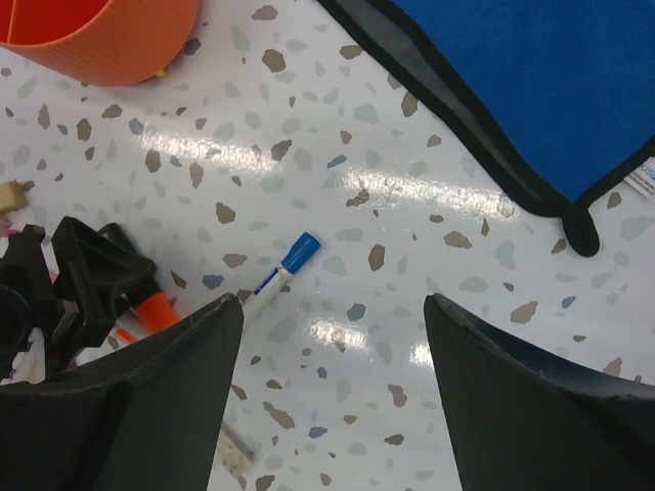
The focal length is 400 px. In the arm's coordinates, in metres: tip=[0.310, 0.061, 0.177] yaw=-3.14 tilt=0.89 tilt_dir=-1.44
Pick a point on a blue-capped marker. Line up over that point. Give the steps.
Blue-capped marker: at (278, 268)
Where the gripper would land: (368, 275)
Gap right in the image ≈ -0.068 m
Gap up in the image ≈ 0.006 m
Image right, in the arm's axes = (cos(yaw), sin(yaw)) = (cos(-3.14), sin(-3.14)) = (-1.000, -0.002)
Image up, in the arm's axes = (-sin(yaw), cos(yaw)) = (0.002, -1.000)
Move = gap right × image right + gap up × image up = -0.068 × (-1.000, -0.002) + 0.006 × (0.002, -1.000) = (0.068, -0.006) m
Goal = tip + move = (0.310, 0.061) + (0.068, -0.006) = (0.378, 0.055) m
Distance to move = √(0.068² + (-0.006)²) = 0.068 m
Lined up before moving (within 0.02 m)? 0.068 ≥ 0.02, so no
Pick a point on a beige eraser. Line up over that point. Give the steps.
Beige eraser: at (236, 445)
Where the gripper would land: (368, 275)
Gap right in the image ≈ -0.107 m
Gap up in the image ≈ -0.141 m
Image right, in the arm's axes = (cos(yaw), sin(yaw)) = (cos(-3.14), sin(-3.14)) = (-1.000, -0.002)
Image up, in the arm's axes = (-sin(yaw), cos(yaw)) = (0.002, -1.000)
Move = gap right × image right + gap up × image up = -0.107 × (-1.000, -0.002) + (-0.141) × (0.002, -1.000) = (0.107, 0.141) m
Goal = tip + move = (0.310, 0.061) + (0.107, 0.141) = (0.417, 0.202) m
Distance to move = √(0.107² + 0.141²) = 0.177 m
Lined up before moving (within 0.02 m)? 0.177 ≥ 0.02, so no
